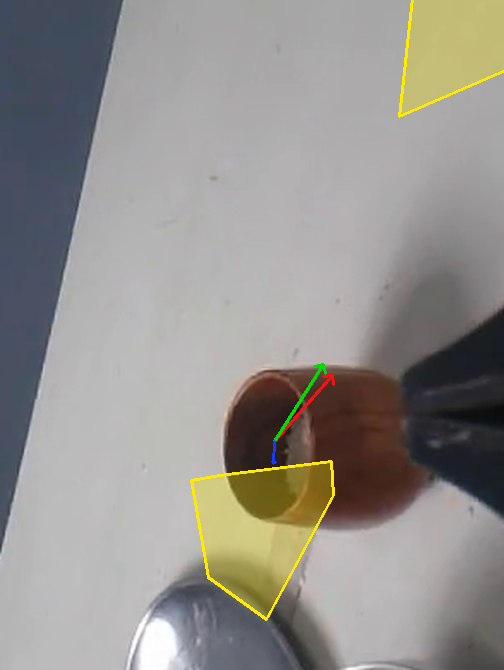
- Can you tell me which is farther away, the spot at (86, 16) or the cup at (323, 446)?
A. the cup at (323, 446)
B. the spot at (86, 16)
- B.
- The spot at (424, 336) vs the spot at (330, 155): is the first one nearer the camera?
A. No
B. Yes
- B.
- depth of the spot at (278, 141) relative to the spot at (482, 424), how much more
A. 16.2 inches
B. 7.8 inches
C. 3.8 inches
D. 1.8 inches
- A.
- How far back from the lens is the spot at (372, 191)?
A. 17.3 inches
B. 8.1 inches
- A.
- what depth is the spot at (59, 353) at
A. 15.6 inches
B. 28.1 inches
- B.
